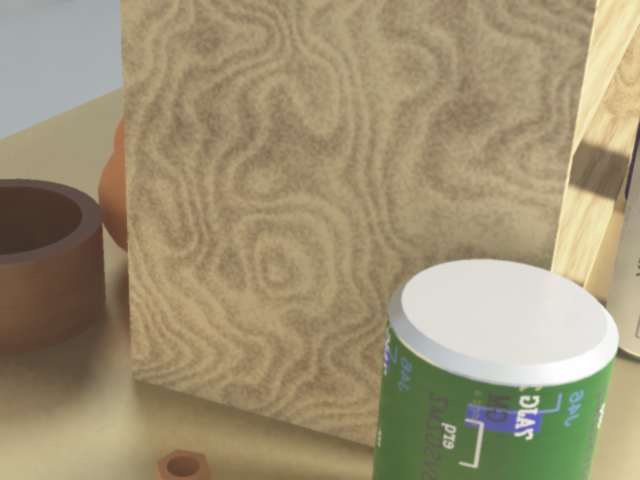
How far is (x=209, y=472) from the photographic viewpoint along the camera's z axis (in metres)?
0.42

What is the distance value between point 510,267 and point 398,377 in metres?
0.06

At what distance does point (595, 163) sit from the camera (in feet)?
2.41

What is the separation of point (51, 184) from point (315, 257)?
0.19 meters

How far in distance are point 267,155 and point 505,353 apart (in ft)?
0.45

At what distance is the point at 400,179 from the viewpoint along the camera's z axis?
39.9cm

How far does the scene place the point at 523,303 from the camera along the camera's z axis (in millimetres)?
350

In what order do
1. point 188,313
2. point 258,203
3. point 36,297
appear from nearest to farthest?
point 258,203 → point 188,313 → point 36,297

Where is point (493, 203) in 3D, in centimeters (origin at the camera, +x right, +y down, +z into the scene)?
(6.3, -1.3, 38.9)

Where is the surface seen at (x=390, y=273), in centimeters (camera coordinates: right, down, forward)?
(2.7, 1.3, 41.7)

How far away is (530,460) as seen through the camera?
329mm

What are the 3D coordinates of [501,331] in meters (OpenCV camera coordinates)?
(0.056, 0.028, 0.333)

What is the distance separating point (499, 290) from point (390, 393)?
0.05m

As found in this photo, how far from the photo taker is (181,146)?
1.408 ft

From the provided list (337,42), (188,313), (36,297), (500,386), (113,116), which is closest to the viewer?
(500,386)

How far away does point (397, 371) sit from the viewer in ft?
1.12

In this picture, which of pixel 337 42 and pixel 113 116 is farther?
pixel 113 116

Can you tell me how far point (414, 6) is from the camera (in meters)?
0.37

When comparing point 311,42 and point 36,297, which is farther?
point 36,297

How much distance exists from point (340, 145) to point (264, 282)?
0.07m

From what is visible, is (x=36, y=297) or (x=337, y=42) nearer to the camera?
(x=337, y=42)

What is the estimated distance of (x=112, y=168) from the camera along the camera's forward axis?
55.8cm

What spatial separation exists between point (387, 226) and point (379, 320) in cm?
4.2
